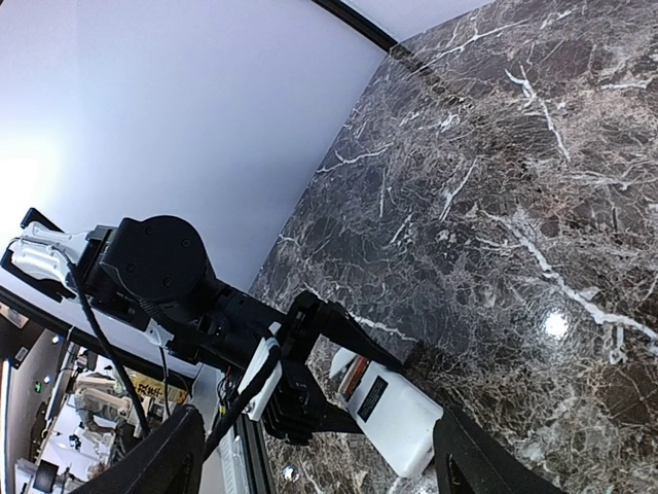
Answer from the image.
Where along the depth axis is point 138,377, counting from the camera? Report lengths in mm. about 823mm
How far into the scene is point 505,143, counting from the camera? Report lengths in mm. about 281mm
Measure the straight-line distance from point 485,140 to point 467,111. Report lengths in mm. about 68mm
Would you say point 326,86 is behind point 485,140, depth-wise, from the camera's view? yes
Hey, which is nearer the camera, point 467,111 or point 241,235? point 467,111
